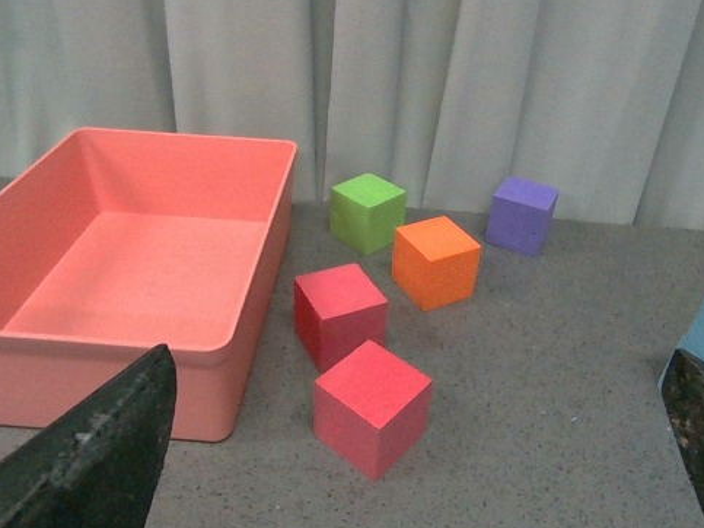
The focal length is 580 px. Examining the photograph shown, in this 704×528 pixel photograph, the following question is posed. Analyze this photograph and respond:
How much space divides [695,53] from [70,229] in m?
0.700

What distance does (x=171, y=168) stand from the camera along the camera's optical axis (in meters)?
0.648

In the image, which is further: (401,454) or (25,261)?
(25,261)

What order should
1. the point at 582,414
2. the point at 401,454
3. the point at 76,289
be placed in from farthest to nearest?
the point at 76,289 → the point at 582,414 → the point at 401,454

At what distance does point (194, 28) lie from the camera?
635 mm

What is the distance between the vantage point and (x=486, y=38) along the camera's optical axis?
1.954 ft

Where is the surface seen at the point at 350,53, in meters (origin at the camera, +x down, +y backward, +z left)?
(-0.222, -0.612, 0.001)

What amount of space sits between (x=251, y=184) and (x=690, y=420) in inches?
23.57

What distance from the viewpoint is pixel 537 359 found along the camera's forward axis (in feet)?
1.677

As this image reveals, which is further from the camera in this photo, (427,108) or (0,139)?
(0,139)

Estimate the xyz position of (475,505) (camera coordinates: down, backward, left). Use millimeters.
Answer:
(163, -391, -84)

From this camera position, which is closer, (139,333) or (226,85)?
(139,333)

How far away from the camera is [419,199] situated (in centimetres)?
73.3

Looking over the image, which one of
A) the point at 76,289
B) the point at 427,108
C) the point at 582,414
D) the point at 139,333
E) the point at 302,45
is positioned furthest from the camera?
the point at 427,108

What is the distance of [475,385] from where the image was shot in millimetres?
481

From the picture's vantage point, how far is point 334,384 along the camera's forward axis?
0.397 m

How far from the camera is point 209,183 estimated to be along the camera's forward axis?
2.153ft

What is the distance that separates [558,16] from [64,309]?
572 mm

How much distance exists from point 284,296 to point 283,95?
0.241 meters

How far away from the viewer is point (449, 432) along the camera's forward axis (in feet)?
1.446

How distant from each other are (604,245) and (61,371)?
1.900 feet

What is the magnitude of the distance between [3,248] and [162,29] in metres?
0.307

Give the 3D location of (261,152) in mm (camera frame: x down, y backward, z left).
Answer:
(-121, -634, 98)
